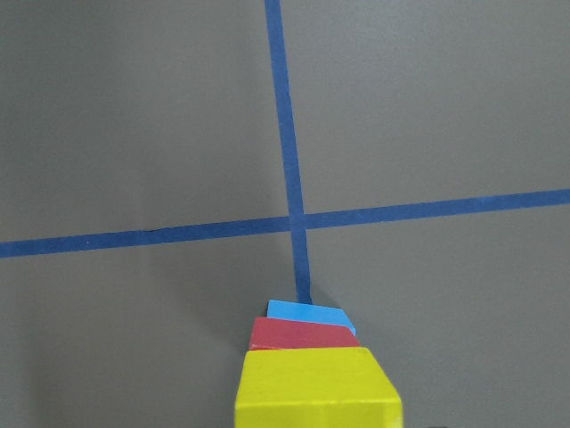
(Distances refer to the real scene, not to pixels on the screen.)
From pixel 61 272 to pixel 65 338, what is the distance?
4.3cm

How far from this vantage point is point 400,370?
0.903 feet

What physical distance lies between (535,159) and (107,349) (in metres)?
0.310

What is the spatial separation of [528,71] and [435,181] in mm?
97

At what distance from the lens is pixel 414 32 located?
0.273 meters

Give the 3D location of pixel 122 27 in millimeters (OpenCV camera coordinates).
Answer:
(-106, -122, 268)

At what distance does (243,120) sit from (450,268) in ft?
0.552

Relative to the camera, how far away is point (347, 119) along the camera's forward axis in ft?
0.894

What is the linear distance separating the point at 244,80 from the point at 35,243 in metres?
0.173

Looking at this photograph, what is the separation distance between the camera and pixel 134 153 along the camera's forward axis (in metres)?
0.269

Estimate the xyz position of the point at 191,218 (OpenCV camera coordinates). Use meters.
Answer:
(-0.061, 0.002, 0.271)

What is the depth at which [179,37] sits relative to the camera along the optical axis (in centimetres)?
26.9

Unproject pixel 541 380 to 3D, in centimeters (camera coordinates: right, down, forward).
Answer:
(17.3, 11.1, 27.8)

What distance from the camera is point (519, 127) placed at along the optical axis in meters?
0.275

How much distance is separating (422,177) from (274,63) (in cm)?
12.3

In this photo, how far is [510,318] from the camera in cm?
27.7

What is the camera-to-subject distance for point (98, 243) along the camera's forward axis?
0.269m

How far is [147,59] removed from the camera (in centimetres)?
26.9
